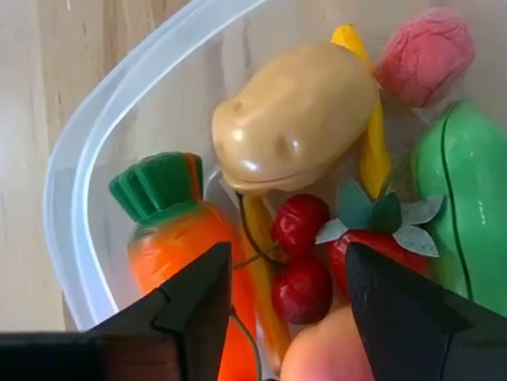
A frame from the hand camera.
Input: How far off is the green pod @ (463, 170) from the dark red berry @ (303, 282)?
Output: 2.5 in
Input: What width must the gripper clear to close on the dark red berry @ (303, 282)?
Output: 0.8 in
